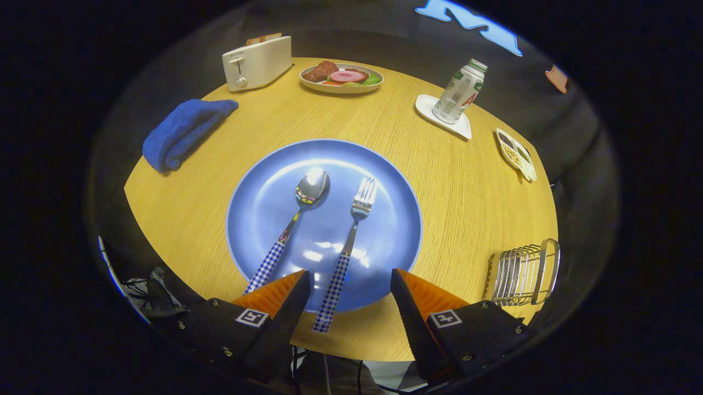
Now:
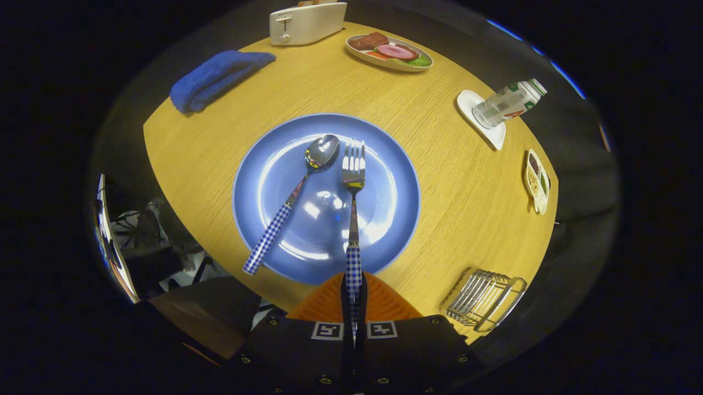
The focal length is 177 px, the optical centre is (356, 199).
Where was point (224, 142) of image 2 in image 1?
[209, 193]
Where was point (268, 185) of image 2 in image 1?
[262, 228]
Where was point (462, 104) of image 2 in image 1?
[421, 109]
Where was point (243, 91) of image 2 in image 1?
[215, 142]
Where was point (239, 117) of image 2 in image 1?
[218, 167]
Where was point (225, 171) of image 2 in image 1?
[216, 222]
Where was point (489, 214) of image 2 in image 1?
[487, 200]
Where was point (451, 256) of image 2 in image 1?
[472, 250]
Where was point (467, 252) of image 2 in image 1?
[483, 241]
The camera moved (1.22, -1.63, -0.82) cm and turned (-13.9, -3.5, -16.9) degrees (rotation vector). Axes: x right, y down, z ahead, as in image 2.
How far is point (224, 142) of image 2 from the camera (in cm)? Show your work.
Same point in image 1: (209, 193)
Lens distortion: too large to triangulate
Depth ≈ 18.0 cm
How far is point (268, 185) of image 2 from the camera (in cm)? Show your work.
Same point in image 1: (262, 228)
Lens distortion: too large to triangulate
Depth ≈ 17.7 cm
